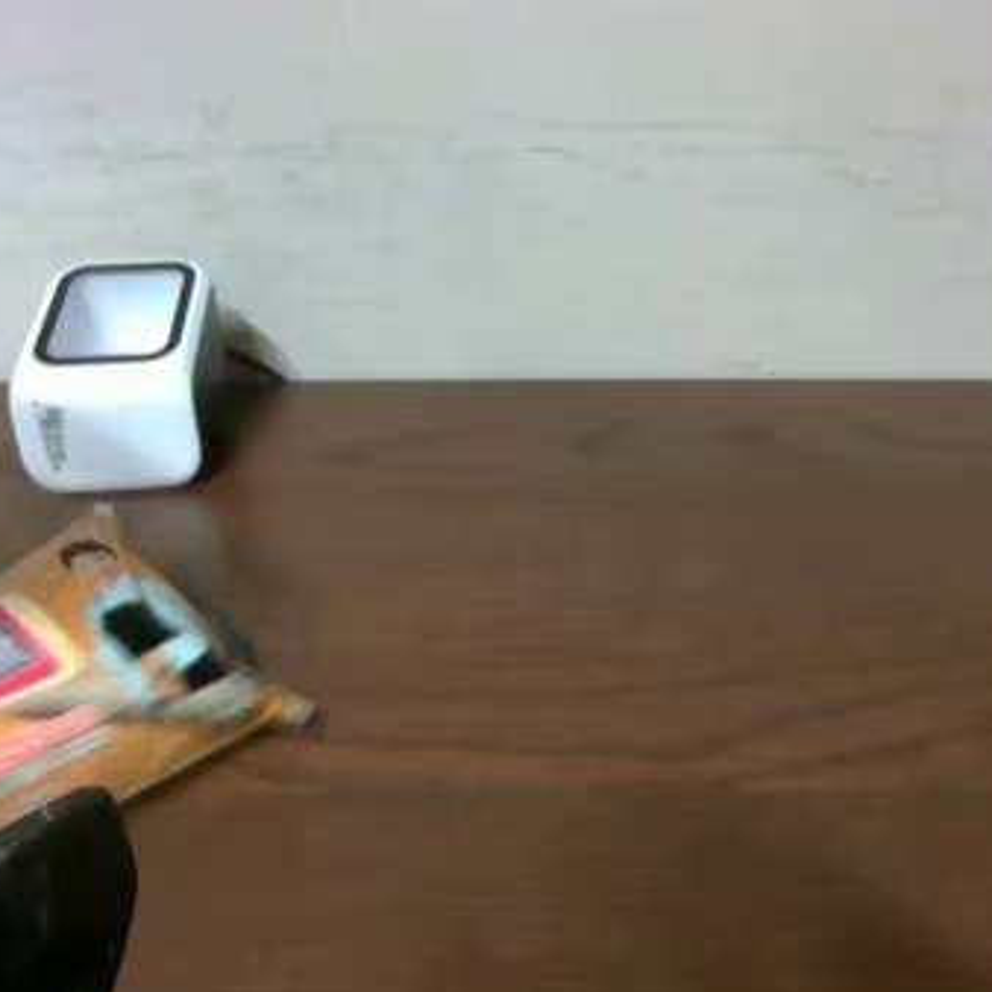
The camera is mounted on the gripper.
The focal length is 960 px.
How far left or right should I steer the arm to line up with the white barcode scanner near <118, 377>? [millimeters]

238 millimeters to the left.

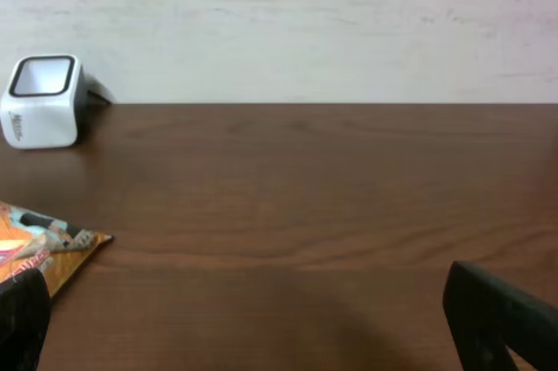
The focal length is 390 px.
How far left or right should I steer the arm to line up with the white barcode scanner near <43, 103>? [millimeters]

237 millimeters to the left.

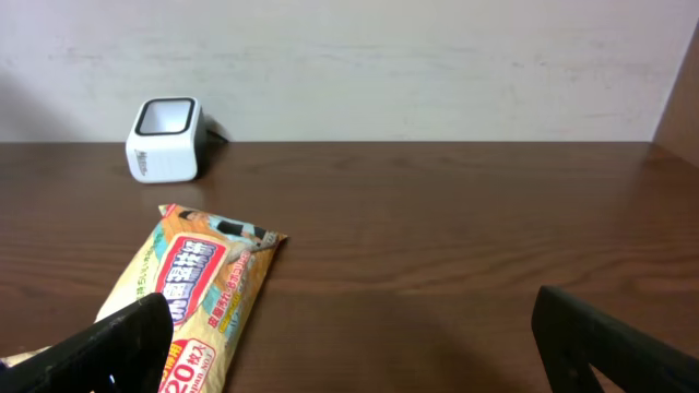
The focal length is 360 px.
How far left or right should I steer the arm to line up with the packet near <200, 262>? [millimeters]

113 millimeters to the left.

